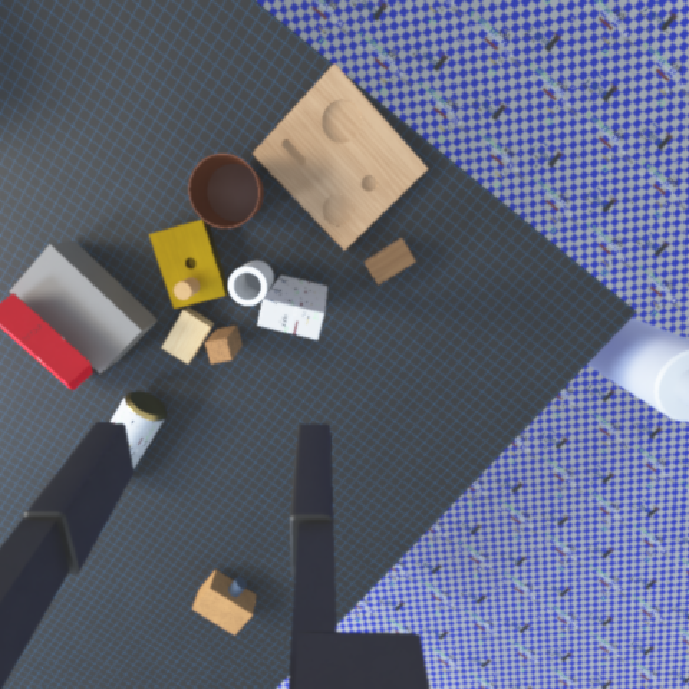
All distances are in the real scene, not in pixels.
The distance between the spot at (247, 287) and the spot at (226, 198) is 100 mm.
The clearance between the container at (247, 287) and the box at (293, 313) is 7 mm.
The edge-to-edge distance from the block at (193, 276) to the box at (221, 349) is 39 mm.
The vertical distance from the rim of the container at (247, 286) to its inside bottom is 66 mm.
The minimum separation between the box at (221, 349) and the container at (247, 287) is 43 mm.
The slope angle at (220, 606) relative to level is 1°.
